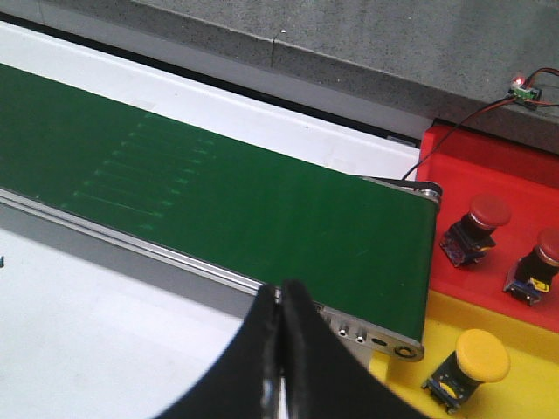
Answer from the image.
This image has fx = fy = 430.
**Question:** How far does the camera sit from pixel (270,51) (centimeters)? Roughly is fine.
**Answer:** 54

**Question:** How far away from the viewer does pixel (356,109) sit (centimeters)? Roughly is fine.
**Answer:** 57

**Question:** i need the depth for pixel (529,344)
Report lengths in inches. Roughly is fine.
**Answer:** 15

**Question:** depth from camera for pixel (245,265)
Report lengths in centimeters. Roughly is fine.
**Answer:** 35

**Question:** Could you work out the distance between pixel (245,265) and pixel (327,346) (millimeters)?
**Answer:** 268

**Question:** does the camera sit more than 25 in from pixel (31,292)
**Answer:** no

